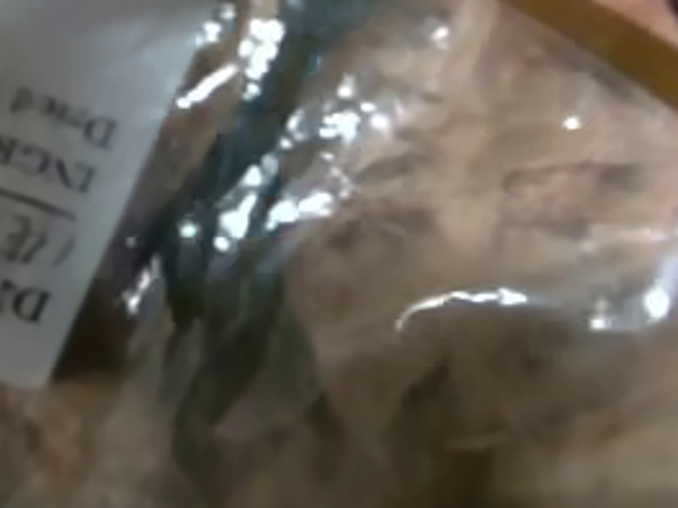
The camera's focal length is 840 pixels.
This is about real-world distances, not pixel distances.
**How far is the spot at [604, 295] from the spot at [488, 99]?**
It comes to 2.5 cm.

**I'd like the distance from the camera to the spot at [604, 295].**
I'd estimate 9.8 cm.

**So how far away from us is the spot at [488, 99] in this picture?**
Somewhere near 9.1 cm.

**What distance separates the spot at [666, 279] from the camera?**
Roughly 9.8 cm.

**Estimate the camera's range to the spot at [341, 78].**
Depth: 8.7 cm.

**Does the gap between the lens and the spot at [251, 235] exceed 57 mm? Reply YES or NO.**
YES.

